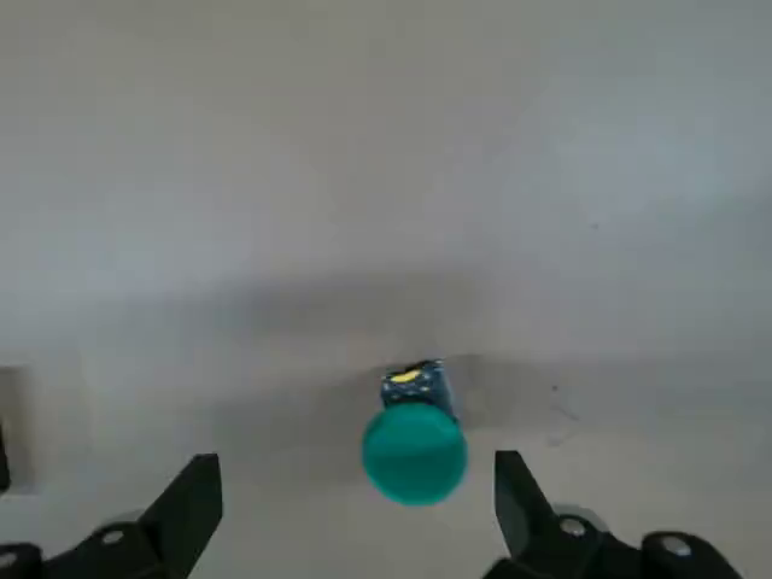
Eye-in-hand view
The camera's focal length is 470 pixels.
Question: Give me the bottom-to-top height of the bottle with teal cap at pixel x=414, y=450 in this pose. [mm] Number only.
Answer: 75

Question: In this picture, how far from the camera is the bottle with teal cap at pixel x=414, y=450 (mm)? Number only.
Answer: 170

